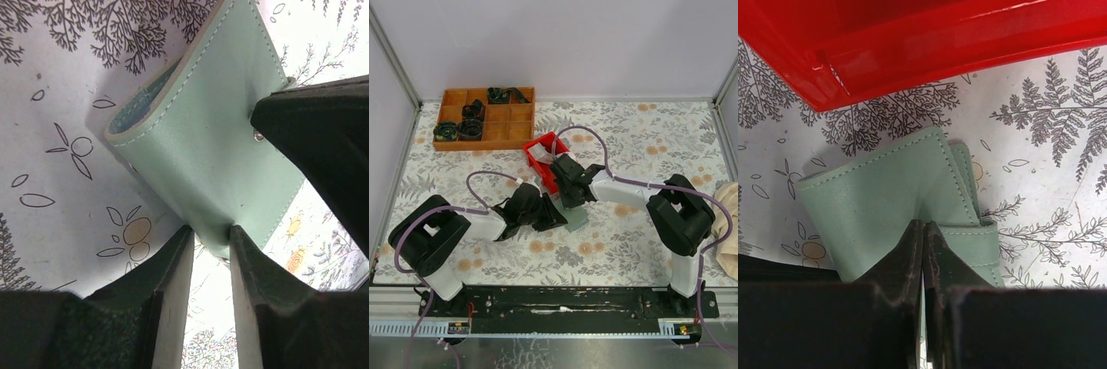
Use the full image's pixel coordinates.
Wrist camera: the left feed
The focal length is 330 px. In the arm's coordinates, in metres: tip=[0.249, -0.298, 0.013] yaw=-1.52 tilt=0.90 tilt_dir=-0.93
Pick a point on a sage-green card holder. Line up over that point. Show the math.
Sage-green card holder: at (212, 147)
Going straight down, the gripper lands at: (211, 229)
Offset right in the image ≈ -0.008 m
Offset up in the image ≈ 0.042 m
Image right, in the arm's axes = (cos(yaw), sin(yaw)) = (cos(-1.52), sin(-1.52)) = (0.051, -0.999)
Image up, in the arm's axes = (-sin(yaw), cos(yaw)) = (0.999, 0.051)
Move = offset right · image right + offset up · image up = -0.008 · (0.051, -0.999) + 0.042 · (0.999, 0.051) = (0.042, 0.010) m
Goal = tip + move = (0.249, -0.298) + (0.042, 0.010) = (0.291, -0.288) m
Distance to move = √(0.042² + 0.010²) = 0.043 m
Already lined up (within 0.02 m)? 0.043 ≥ 0.02, so no
